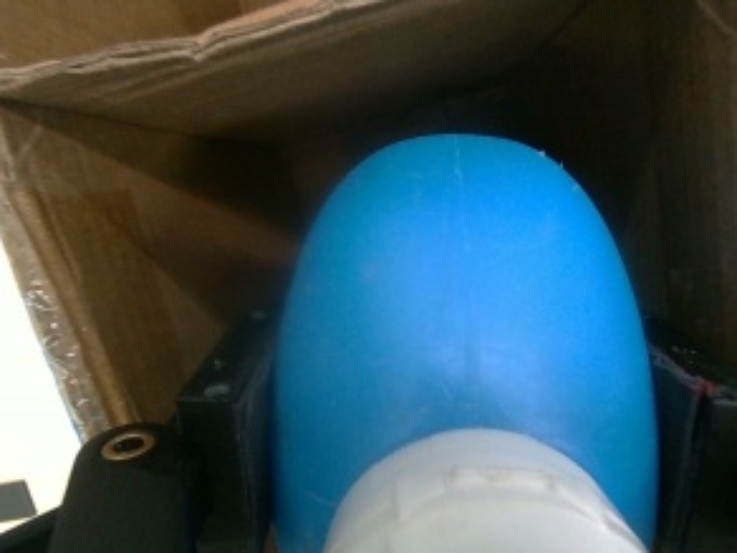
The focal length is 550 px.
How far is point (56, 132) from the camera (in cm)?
8.0
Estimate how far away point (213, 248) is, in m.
0.132
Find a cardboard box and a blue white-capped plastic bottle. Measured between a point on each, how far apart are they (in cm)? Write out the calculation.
Cardboard box: pixel (114, 167), depth ≈ 9.5 cm
Blue white-capped plastic bottle: pixel (463, 412), depth ≈ 6.9 cm
Difference across the image ≈ 6.9 cm
Depth difference = 9.5 − 6.9 = 2.6 cm
Total distance = √(difference across the image² + depth difference²) = √(6.9² + 2.6²) = 7.4 cm
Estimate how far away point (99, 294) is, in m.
0.084
